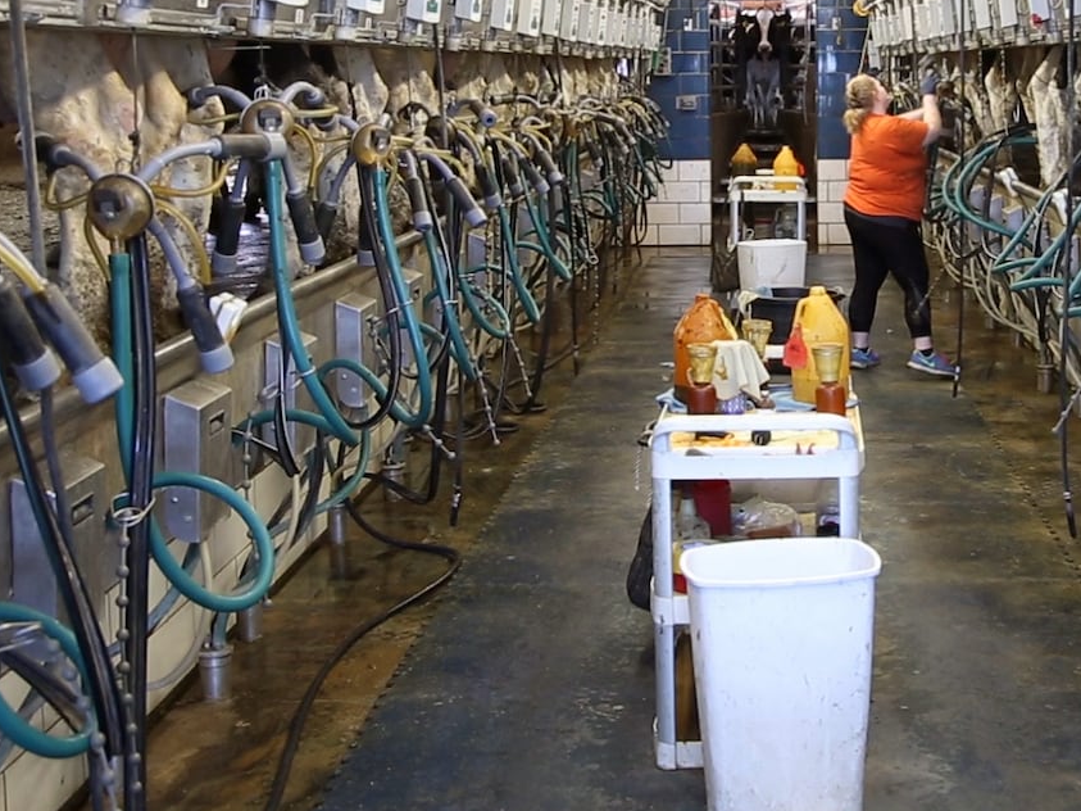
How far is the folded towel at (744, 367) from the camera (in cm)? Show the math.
Edges: (727, 340), (727, 401)
Physical size ~ 13.1 cm
Size in the image = 401 - 340 = 61 px
Focal length ~ 1500 px
Depth = focal length * physical size / size in the image = 1500 * 13.1 / 61 = 322.1 cm
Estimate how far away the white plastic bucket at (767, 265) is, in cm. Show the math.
Edges: (737, 264), (806, 264)
Physical size ~ 35.3 cm
Size in the image = 806 - 737 = 69 px
Depth = focal length * physical size / size in the image = 1500 * 35.3 / 69 = 767.4 cm
